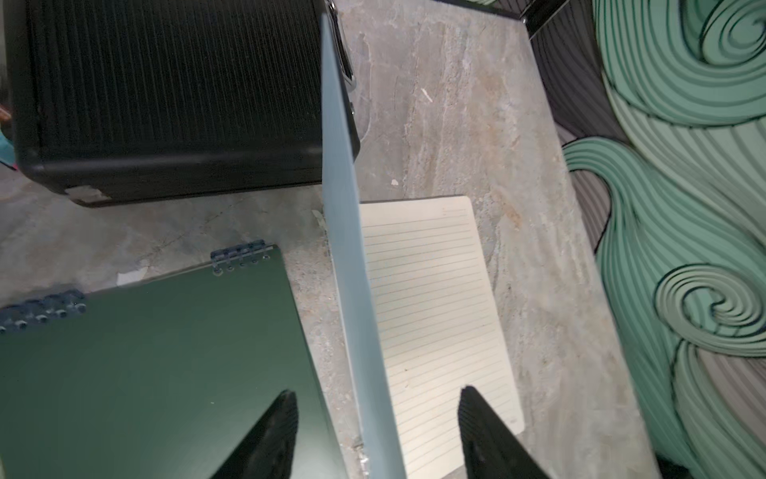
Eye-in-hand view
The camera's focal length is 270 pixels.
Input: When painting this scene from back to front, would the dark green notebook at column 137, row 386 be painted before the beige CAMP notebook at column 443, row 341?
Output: no
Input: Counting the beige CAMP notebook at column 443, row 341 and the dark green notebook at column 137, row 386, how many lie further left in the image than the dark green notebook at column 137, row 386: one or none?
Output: none
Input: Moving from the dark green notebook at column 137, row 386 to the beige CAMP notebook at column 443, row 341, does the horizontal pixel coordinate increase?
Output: yes
